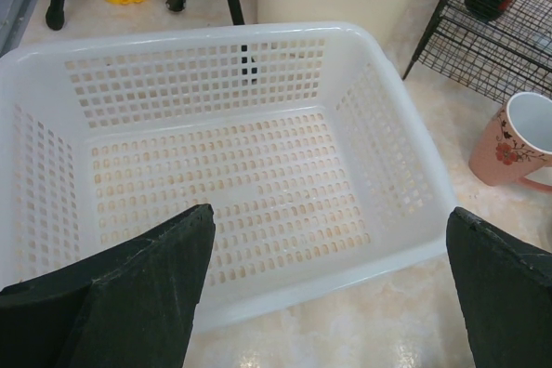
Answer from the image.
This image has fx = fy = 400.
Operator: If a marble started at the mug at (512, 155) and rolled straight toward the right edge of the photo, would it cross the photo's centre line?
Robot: No
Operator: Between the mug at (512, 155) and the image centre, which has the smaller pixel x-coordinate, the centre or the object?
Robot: The centre
